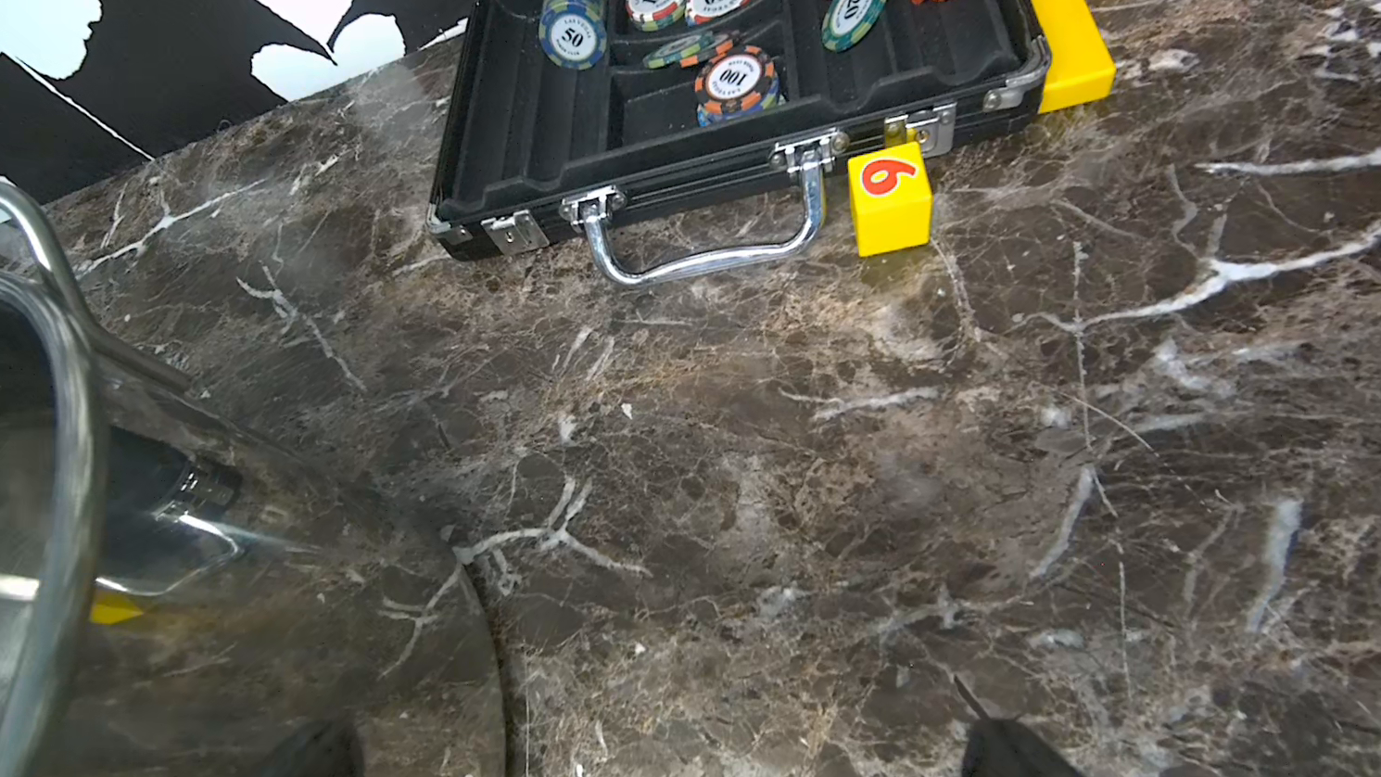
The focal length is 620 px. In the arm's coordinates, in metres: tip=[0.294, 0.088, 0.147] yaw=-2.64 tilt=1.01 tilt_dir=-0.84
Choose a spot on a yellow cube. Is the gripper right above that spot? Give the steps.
Yellow cube: pixel (890, 197)
Going straight down, the gripper lands at: (794, 752)
Gap right in the image ≈ 0.061 m
Gap up in the image ≈ 0.175 m
Image right, in the arm's axes = (cos(yaw), sin(yaw)) = (cos(-2.64), sin(-2.64)) = (-0.877, -0.481)
Image up, in the arm's axes = (-sin(yaw), cos(yaw)) = (0.481, -0.877)
Move = gap right × image right + gap up × image up = 0.061 × (-0.877, -0.481) + 0.175 × (0.481, -0.877) = (0.031, -0.183) m
New position = tip + move = (0.294, 0.088) + (0.031, -0.183) = (0.325, -0.095) m
Length of the move = √(0.031² + (-0.183)²) = 0.186 m
Lined up (within 0.02 m)? 0.186 ≥ 0.02, so no
